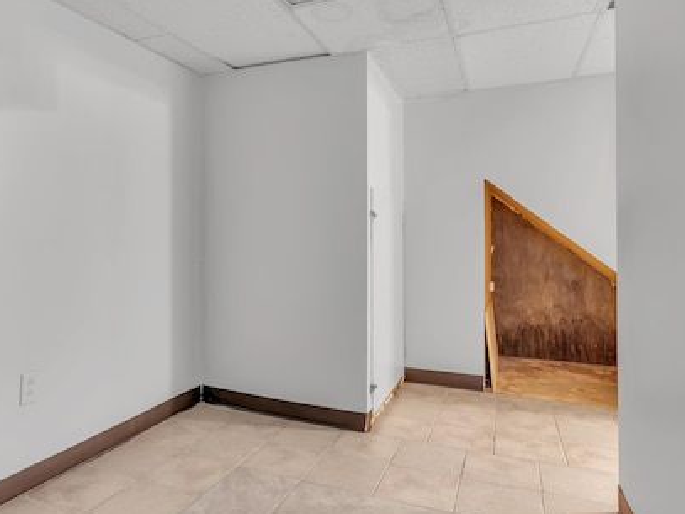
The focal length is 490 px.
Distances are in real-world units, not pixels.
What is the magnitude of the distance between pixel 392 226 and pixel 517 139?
3.90 ft

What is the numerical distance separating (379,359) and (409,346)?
0.87m

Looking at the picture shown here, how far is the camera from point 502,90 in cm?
404

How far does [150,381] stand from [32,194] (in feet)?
4.60

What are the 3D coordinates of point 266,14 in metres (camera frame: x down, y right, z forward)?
(-1.28, -0.41, 2.52)

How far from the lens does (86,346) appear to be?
8.13ft

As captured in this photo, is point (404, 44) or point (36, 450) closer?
point (36, 450)

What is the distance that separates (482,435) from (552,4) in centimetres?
243

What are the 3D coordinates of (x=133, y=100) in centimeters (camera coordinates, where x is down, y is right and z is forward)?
(-94, -126, 277)

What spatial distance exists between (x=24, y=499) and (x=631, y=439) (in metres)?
2.59

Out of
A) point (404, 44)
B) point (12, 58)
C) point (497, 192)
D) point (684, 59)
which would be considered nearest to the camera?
point (684, 59)

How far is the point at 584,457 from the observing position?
9.74ft

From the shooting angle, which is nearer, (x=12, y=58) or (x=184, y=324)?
(x=12, y=58)

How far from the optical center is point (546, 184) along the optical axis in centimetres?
403

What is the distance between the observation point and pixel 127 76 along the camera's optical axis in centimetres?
272

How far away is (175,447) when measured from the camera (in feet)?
9.02

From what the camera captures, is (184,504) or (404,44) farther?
(404,44)

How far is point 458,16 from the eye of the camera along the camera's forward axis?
267 cm

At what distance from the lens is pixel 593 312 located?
4991 mm

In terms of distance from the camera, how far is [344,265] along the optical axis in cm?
320

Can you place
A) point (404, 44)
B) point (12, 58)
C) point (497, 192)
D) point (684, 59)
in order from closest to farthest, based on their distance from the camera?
point (684, 59)
point (12, 58)
point (404, 44)
point (497, 192)

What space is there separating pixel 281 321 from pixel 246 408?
2.21 ft

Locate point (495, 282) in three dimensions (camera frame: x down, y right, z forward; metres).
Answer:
(0.24, 1.49, 5.21)
